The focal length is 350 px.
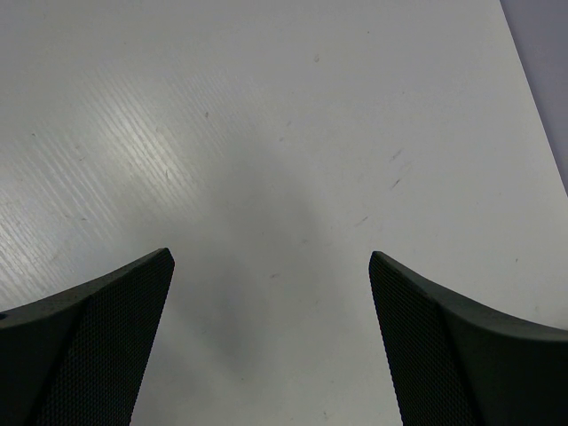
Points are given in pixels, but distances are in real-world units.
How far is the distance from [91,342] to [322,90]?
275 mm

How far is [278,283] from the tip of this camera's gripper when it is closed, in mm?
149

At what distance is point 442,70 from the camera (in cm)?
37.2

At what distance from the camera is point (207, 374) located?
267 mm

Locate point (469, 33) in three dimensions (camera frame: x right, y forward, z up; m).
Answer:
(0.213, 0.391, 0.207)

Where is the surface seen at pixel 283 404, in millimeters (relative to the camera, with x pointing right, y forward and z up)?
(1, 297, -163)

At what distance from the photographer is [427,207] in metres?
0.37

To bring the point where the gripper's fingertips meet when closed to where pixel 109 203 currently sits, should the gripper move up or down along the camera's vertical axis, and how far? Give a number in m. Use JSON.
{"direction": "up", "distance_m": 0.026}

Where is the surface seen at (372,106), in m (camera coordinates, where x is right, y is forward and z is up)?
(0.086, 0.332, 0.105)

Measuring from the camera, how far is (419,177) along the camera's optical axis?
361mm

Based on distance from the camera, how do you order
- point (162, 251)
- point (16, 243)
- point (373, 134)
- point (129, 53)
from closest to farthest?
point (162, 251) < point (16, 243) < point (129, 53) < point (373, 134)

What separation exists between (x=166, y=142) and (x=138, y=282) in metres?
0.16

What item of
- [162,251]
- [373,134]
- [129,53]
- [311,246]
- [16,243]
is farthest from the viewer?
[373,134]

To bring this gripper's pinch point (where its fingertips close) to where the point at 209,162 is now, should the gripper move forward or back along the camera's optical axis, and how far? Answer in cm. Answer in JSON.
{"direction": "forward", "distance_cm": 11.6}

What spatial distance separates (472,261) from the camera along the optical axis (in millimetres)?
399

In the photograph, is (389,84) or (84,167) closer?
(84,167)

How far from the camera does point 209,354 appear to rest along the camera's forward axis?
0.27m

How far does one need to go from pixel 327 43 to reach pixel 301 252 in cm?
18.8

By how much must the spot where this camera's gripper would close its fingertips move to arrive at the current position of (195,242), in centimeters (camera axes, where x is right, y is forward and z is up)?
(-6.0, 11.2, -0.3)

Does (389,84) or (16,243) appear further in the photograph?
(389,84)

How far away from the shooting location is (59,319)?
77mm

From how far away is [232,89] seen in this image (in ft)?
0.90

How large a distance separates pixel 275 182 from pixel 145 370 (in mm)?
172

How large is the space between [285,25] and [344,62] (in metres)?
0.06

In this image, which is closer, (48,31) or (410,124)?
(48,31)

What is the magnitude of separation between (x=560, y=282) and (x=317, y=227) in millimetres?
410

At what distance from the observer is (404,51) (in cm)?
34.8
